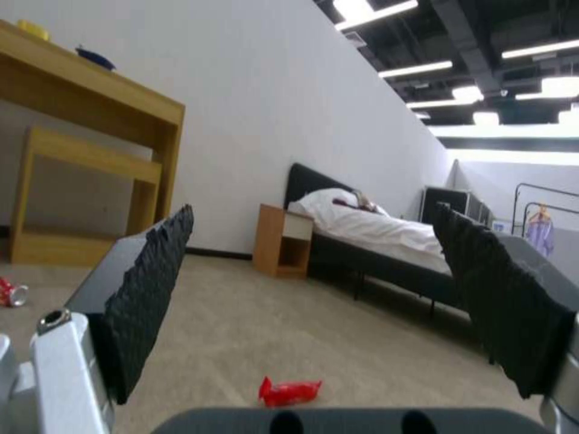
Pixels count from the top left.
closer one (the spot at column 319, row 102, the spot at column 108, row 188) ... spot at column 108, row 188
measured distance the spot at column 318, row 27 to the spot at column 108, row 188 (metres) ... 2.4
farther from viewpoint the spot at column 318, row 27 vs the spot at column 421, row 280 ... spot at column 318, row 27
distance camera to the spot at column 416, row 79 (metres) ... 7.0
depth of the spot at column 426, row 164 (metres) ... 5.4
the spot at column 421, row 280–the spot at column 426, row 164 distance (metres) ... 3.8
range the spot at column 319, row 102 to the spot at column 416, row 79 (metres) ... 4.8
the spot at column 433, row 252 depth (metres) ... 2.0
